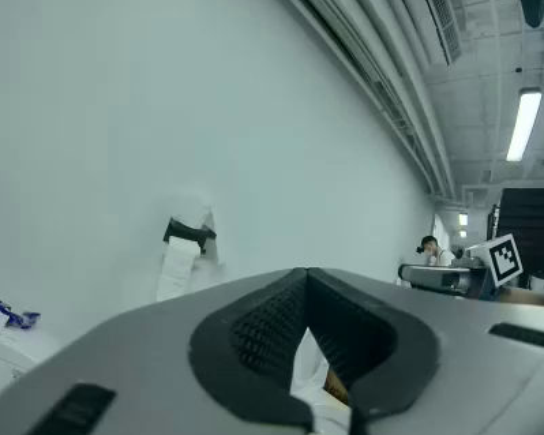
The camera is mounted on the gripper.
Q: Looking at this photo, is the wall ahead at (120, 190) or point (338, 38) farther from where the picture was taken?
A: point (338, 38)
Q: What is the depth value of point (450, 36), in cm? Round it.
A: 72
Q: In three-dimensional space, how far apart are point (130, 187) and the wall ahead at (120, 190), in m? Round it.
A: 0.03
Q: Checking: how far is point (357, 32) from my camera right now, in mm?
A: 989
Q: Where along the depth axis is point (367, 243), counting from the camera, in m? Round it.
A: 1.78
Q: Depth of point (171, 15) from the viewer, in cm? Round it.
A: 59
